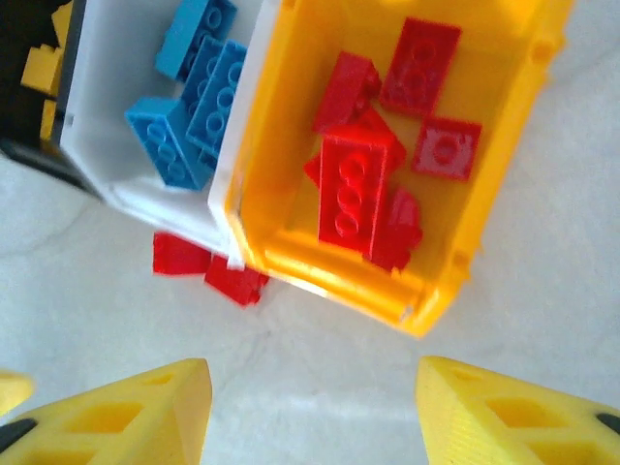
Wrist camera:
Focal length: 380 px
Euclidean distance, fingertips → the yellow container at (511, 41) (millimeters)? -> 209 mm
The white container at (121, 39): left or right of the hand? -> Left
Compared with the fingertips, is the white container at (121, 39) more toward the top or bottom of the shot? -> Top
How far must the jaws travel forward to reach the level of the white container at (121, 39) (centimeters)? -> 19.5 cm
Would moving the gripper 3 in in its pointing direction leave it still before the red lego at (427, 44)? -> Yes
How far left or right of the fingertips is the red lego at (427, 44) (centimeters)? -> Right by 6.7 cm
